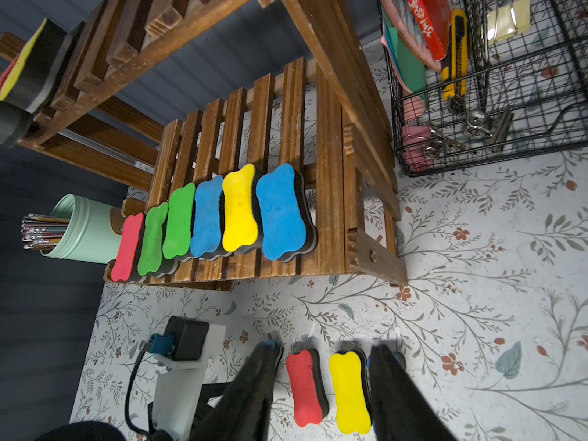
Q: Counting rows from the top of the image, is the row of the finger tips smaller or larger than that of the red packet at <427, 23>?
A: larger
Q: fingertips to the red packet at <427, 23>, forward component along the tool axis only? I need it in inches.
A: 11.4 inches
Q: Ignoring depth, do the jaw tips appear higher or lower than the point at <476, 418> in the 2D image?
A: higher
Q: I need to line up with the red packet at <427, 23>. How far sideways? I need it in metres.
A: right: 0.118 metres
